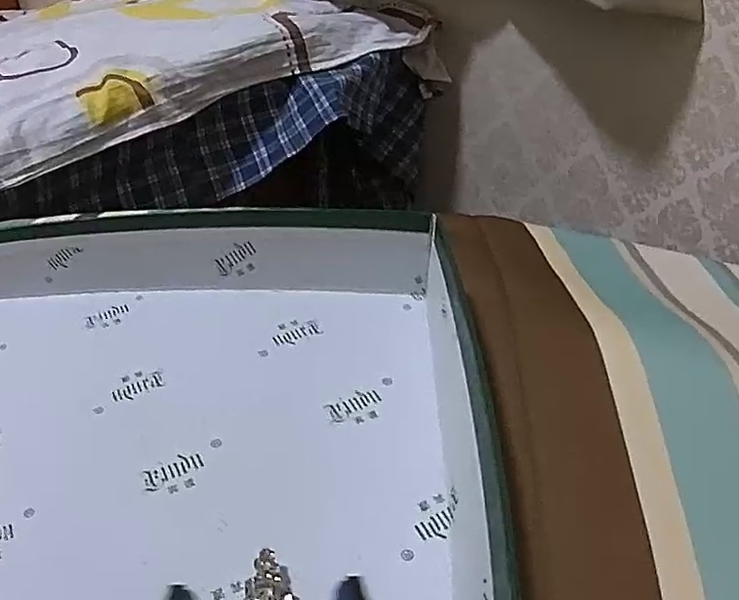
Operator: How far does the camera sit from point (705, 562)? A rough figure will do.
Robot: 14 cm
Operator: How do point (573, 5) and point (453, 541) compare, which is closer to the camera?
Robot: point (453, 541)
Operator: Tell me the distance from the viewpoint to point (438, 415). A rough figure will do.
Robot: 19 cm
Operator: Which of point (223, 419) or point (50, 110) is the shorter distance from the camera?
Robot: point (223, 419)
Operator: From where this photo was taken, how far away is point (688, 126)? A rough figure will do.
Robot: 63 cm
Operator: Work out how far point (223, 419) is from point (438, 415). A rough figure will do.
Robot: 7 cm
Operator: Straight-line distance, point (573, 5) to point (453, 541)? A rough figure will do.
Robot: 73 cm
Operator: Estimate the true distance between point (705, 562) and point (688, 126). A rough figure will do.
Robot: 64 cm
